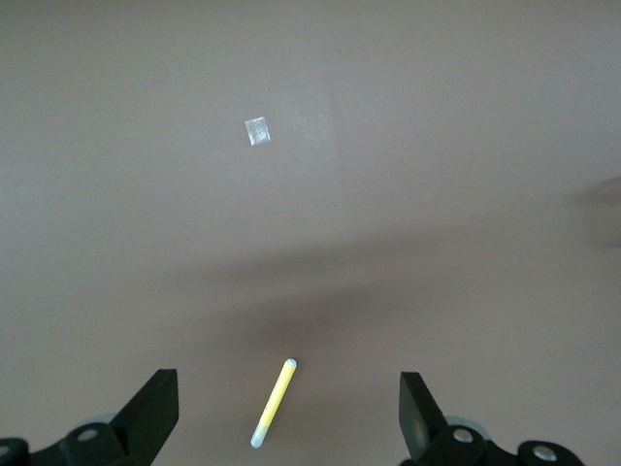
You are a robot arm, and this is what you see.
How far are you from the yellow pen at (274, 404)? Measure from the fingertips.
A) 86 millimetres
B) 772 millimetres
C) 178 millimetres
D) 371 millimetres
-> D
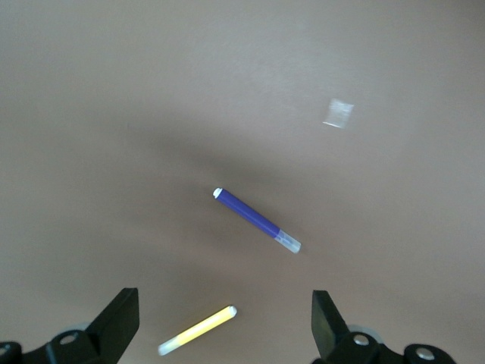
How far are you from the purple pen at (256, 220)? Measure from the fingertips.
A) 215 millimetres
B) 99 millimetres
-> A
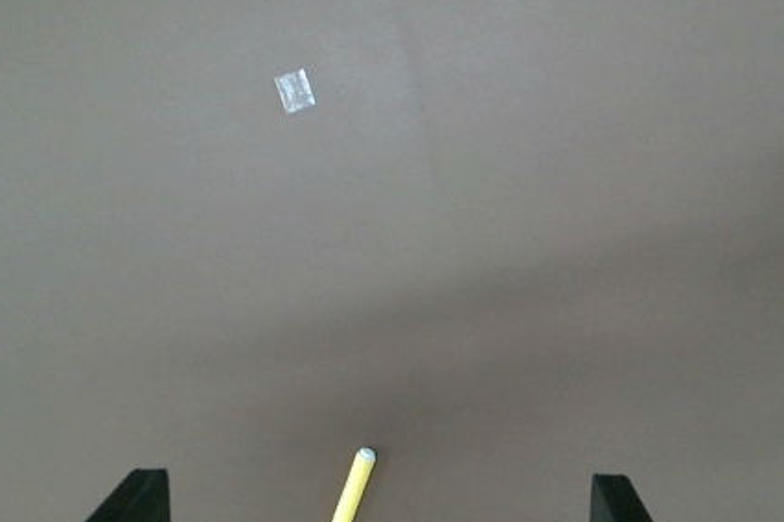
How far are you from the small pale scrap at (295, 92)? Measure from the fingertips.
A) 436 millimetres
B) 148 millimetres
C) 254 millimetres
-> A
